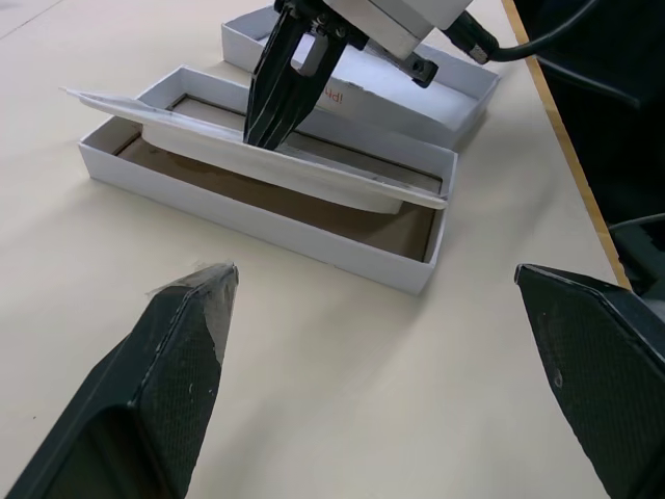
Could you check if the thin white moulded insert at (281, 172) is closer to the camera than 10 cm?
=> No
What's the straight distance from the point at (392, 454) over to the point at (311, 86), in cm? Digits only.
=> 16.5
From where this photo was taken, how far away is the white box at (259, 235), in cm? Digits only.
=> 19.9
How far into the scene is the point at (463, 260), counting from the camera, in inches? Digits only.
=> 8.5
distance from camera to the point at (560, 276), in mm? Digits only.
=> 85
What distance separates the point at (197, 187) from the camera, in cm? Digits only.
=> 19.3
